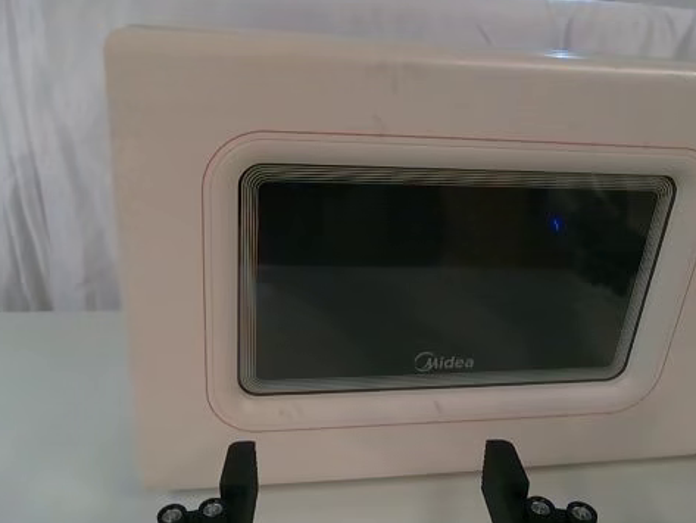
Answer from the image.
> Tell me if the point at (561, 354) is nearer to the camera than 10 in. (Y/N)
N
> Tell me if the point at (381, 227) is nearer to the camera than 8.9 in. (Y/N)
N
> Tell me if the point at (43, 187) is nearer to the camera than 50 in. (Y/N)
Y
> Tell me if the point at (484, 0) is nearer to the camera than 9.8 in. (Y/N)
N
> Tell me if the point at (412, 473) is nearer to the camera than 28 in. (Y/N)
Y
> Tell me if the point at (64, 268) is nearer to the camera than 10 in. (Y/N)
N
